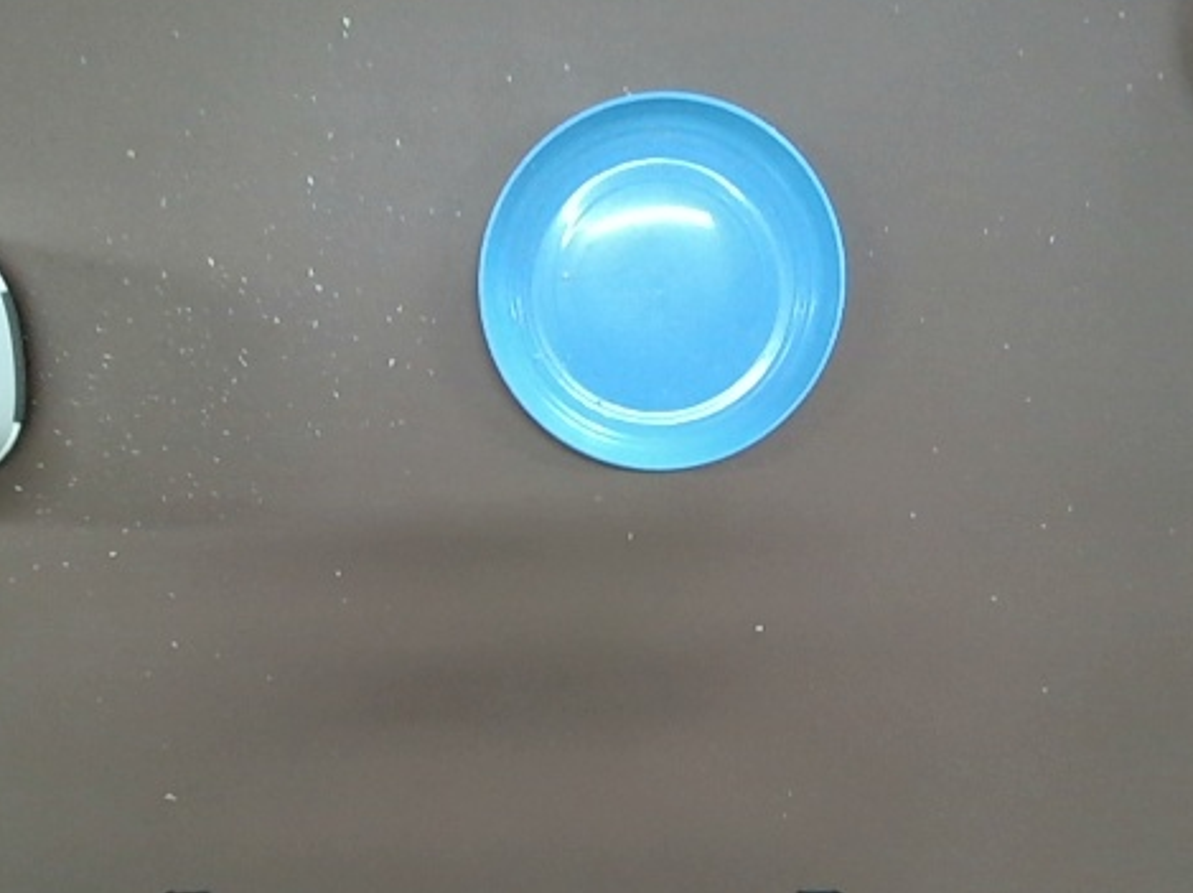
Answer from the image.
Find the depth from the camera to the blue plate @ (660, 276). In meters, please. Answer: 0.547 m
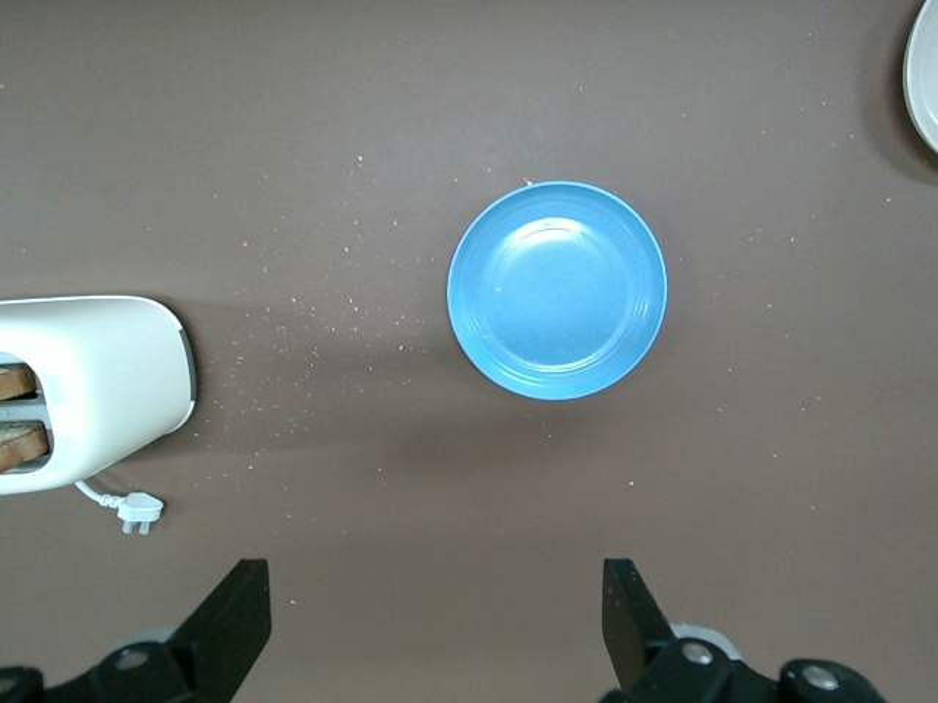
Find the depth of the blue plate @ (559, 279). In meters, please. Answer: 0.529 m
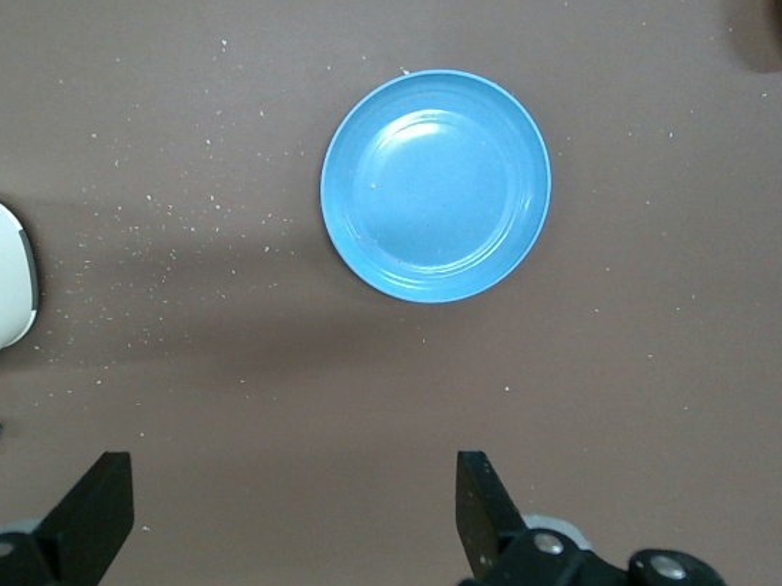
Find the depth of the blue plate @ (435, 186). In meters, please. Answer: 0.488 m
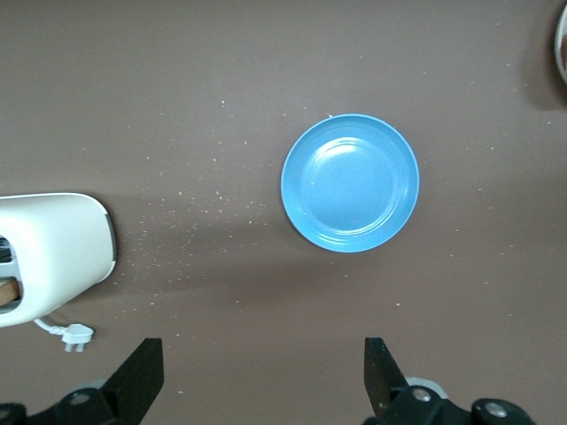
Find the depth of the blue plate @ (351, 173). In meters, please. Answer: 0.505 m
